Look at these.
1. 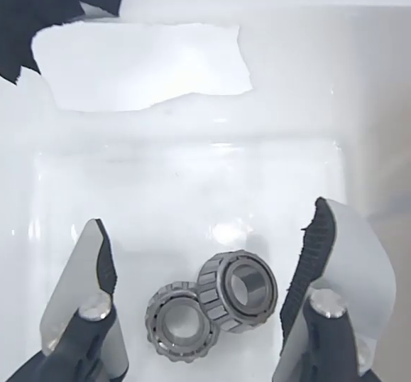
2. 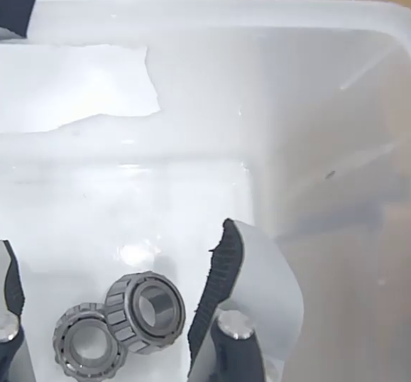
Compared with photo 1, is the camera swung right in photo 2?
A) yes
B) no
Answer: A
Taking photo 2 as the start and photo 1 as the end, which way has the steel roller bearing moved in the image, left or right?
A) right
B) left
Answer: A
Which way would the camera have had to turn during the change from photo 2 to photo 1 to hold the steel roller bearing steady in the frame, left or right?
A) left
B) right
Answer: B
